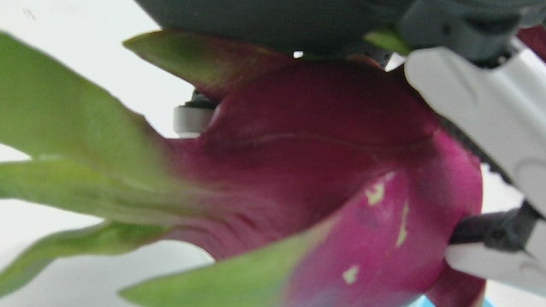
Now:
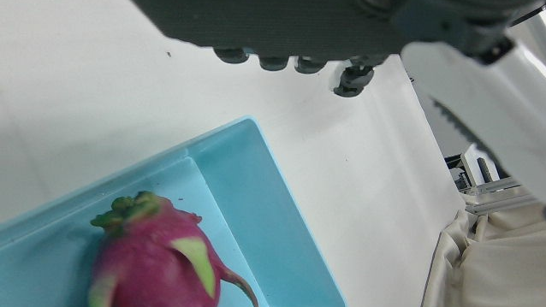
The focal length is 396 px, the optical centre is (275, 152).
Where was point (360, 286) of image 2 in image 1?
out of view
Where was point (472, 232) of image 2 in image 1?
out of view
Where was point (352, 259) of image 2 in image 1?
out of view
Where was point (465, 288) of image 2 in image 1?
out of view
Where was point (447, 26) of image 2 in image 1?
on the gripper
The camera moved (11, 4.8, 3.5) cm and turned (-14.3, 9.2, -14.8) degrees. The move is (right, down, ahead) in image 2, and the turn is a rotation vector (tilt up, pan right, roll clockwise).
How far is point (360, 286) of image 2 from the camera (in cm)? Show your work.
Match in image 1: out of view, so can't triangulate
Estimated depth ≈ 63.0 cm
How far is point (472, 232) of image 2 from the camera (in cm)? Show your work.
Match in image 1: out of view, so can't triangulate
Estimated depth ≈ 111.0 cm
